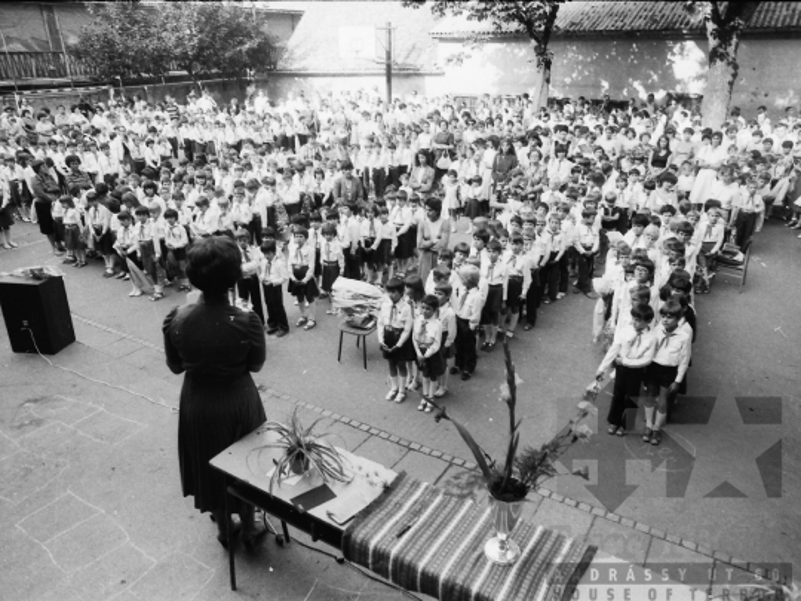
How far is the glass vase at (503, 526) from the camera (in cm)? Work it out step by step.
Endpoints: (509, 501), (501, 565)
Actual span: about 33.2 cm
Apparent span = sqrt((509 - 501)^2 + (565 - 501)^2) = 64 px
Focal length: about 620 px
Depth = focal length * actual span / apparent span = 620 * 33.2 / 64 = 321.6 cm
